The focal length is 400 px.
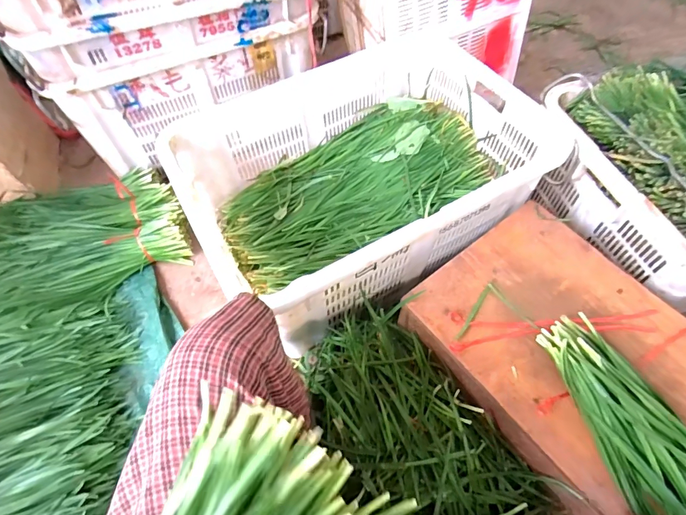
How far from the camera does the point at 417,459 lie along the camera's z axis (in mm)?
578

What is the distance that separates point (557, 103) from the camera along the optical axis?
30.11 inches

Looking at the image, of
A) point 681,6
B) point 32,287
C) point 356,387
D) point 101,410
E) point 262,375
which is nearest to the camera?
point 262,375

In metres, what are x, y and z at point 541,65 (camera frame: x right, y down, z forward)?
(0.701, -0.678, 1.415)

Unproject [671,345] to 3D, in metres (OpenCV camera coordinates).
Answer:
(0.476, 0.127, 0.579)

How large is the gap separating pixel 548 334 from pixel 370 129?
1.987 ft

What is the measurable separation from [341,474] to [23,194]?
1099 millimetres

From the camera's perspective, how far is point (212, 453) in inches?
10.49

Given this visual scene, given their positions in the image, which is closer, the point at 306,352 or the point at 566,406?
the point at 566,406

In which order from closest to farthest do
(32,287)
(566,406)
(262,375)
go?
(262,375)
(566,406)
(32,287)

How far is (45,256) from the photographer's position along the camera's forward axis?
91.2cm

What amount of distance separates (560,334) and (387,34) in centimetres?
75.3

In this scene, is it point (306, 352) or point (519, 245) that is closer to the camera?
point (519, 245)

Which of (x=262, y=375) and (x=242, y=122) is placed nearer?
(x=262, y=375)

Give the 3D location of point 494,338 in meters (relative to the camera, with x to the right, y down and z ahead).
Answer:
(0.227, 0.121, 0.600)

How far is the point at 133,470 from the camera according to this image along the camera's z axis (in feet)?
1.186

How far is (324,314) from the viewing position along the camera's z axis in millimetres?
716

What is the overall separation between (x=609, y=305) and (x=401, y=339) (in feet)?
1.111

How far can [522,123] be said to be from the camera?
78.9 cm

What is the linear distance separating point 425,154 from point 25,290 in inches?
36.68

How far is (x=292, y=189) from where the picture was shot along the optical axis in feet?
2.957

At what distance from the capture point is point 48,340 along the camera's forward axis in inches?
32.22

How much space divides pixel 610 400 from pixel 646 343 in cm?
13.6
